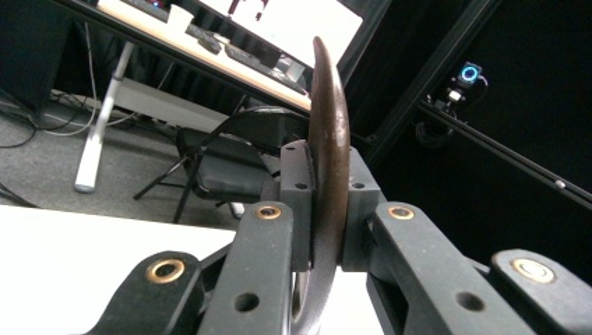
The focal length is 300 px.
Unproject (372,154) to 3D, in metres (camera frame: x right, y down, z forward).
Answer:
(0.346, -0.060, 1.378)

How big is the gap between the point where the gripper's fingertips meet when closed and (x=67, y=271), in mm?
335

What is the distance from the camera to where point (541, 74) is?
1012 millimetres

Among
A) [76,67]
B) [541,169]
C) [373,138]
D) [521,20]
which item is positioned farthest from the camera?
[76,67]

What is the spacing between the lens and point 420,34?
1.17m

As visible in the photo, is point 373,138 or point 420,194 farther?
point 373,138

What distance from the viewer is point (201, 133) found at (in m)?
1.25

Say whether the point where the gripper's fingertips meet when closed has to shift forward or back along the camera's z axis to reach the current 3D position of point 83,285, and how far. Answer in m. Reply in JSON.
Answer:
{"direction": "forward", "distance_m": 0.196}

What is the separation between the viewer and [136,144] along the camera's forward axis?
1.74 metres

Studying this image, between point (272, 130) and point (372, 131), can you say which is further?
point (372, 131)

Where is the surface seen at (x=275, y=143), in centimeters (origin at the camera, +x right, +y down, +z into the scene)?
(-7.0, -8.5, 106.1)

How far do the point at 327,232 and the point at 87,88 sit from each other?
1.92 meters

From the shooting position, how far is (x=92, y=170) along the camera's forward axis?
1328 millimetres

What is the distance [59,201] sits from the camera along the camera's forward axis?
1.16m

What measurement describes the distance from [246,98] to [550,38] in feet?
4.92

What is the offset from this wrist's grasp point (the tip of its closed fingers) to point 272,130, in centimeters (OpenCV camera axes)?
(-8.4, -12.3, 87.9)

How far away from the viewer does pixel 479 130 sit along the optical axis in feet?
3.73

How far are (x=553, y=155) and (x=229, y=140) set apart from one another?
118.3 cm

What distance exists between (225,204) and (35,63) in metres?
1.03

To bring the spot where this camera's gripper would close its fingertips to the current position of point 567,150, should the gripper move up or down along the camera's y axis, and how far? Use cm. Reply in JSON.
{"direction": "up", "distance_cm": 5.5}

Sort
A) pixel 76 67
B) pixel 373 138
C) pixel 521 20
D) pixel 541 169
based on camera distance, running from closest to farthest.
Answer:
1. pixel 541 169
2. pixel 521 20
3. pixel 373 138
4. pixel 76 67

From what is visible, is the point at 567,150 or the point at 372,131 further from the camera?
the point at 372,131

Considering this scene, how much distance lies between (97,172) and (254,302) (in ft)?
5.31

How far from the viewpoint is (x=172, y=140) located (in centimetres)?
198.8

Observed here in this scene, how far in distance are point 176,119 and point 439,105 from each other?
1260mm

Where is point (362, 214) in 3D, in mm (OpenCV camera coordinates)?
(18, 13, 84)

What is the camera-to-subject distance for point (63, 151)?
1389 mm
